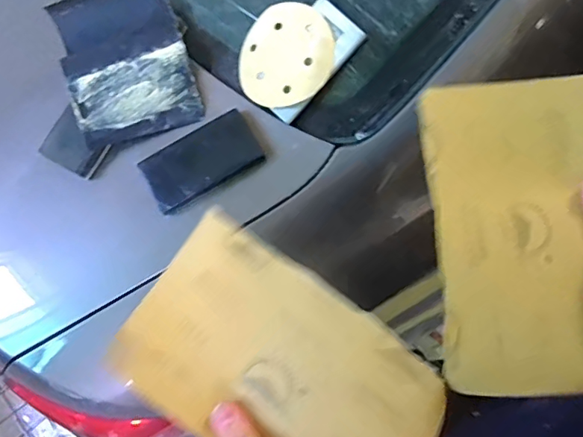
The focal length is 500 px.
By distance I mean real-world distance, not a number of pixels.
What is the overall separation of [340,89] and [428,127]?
250 millimetres

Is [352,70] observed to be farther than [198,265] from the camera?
Yes

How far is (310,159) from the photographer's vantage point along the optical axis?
2.012ft

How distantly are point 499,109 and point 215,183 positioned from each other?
33.1cm

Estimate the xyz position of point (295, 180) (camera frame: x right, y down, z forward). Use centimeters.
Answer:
(0.4, -4.6, 61.4)

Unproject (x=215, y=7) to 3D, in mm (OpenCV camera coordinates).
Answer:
(-101, -281, 667)

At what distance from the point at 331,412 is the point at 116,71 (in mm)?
473

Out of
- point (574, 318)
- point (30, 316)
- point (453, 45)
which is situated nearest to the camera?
point (574, 318)

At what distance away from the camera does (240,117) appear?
0.62 meters

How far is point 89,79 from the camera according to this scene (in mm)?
608

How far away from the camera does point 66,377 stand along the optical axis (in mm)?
622

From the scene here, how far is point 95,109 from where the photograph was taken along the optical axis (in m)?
0.61

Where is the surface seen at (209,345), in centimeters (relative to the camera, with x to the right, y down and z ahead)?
(-6.3, 9.8, 38.6)

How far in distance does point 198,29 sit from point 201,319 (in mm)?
444

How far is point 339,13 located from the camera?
59.5cm

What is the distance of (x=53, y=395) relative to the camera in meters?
0.63

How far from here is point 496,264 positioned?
1.208ft

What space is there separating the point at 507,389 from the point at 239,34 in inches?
20.30

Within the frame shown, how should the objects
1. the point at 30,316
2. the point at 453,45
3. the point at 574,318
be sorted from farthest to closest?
the point at 30,316 → the point at 453,45 → the point at 574,318

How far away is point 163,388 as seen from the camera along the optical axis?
36.8cm

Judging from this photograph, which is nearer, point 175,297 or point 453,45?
point 175,297

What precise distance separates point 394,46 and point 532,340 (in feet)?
1.27
